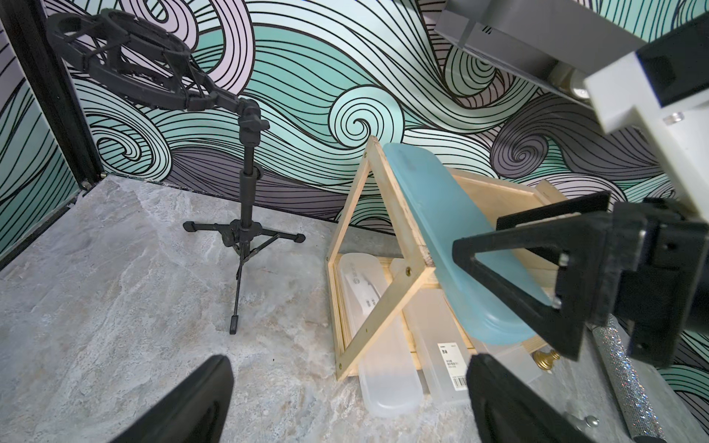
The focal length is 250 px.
(1) Am I to the right of the black stand near (237, 233), meaning I should slide left? Reply YES or NO.
Solution: YES
